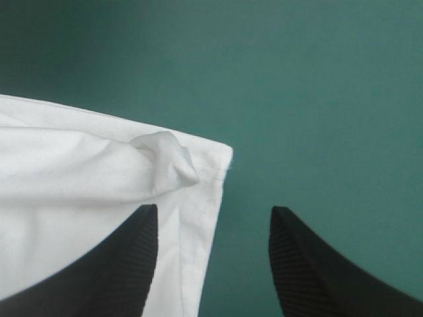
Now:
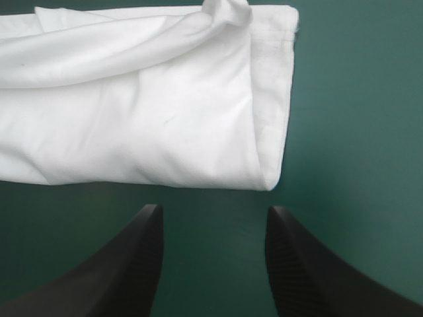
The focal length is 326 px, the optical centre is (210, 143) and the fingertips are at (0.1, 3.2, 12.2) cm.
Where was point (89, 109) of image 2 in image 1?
out of view
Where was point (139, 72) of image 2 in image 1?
[36, 208]
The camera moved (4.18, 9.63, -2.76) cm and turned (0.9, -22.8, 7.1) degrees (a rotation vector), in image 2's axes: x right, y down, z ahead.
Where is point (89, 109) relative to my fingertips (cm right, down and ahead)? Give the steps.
Match in image 1: out of view, so can't triangulate
Estimated depth ≈ 25.4 cm
Right of the camera = (x − centre x) × depth ÷ focal length = (89 − 210) × 25.4 ÷ 326 = -9.4 cm
Down from the camera = (y − centre y) × depth ÷ focal length = (109 − 143) × 25.4 ÷ 326 = -2.6 cm
From the fingertips = (right, down, depth) − fingertips = (-9.4, -2.6, 25.4) − (0.1, 3.2, 12.2) = (-9.5, -5.8, 13.2) cm
Between the fingers? no
